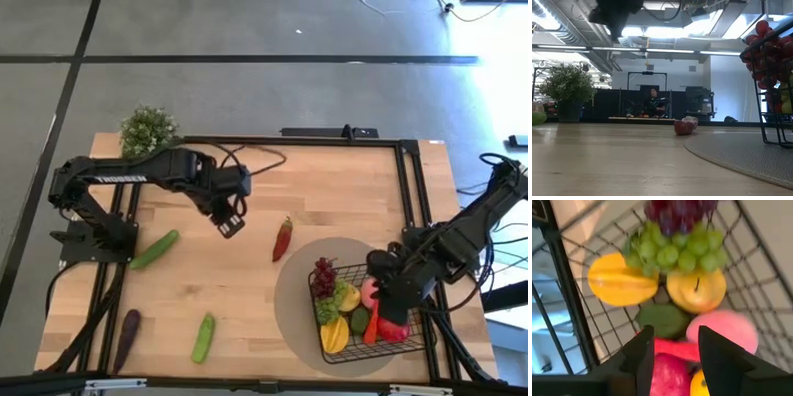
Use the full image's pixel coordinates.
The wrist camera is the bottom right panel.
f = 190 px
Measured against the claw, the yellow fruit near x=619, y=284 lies left.
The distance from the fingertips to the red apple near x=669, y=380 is 12.1 cm.
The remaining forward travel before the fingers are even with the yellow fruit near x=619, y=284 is 13.0 cm.
